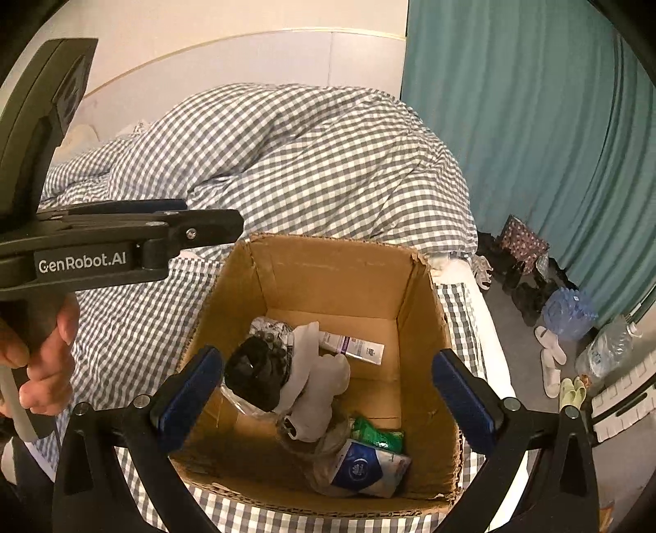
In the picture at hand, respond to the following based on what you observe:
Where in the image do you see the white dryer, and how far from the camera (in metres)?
(316,394), 0.246 metres

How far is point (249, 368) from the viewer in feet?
0.767

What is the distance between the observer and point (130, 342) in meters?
0.339

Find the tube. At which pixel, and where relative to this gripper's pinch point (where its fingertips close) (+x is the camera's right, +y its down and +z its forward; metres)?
(353, 347), offset (0.034, 0.064, 0.213)

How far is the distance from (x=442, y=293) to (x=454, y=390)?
0.358 metres

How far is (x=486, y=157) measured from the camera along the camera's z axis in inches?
44.42

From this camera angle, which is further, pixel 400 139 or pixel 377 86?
pixel 377 86

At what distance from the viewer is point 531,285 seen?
4.205ft

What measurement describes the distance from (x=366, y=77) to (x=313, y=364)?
1.181m

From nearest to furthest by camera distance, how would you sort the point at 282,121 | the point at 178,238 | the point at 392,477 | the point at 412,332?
the point at 178,238, the point at 392,477, the point at 412,332, the point at 282,121

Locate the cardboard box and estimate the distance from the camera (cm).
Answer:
(422, 312), 26.2 cm

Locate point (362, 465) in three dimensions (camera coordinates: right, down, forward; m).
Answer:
(0.033, 0.182, 0.191)

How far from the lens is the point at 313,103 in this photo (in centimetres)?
38.9

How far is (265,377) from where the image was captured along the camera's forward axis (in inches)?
9.21

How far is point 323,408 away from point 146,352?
31.0 centimetres

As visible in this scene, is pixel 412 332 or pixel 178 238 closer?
pixel 178 238

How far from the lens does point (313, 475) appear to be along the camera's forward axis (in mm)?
216

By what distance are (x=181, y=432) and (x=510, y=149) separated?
5.532ft

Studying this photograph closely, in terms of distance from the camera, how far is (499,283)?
1306mm

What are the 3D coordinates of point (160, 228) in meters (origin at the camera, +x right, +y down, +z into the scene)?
(-0.059, -0.016, 0.075)
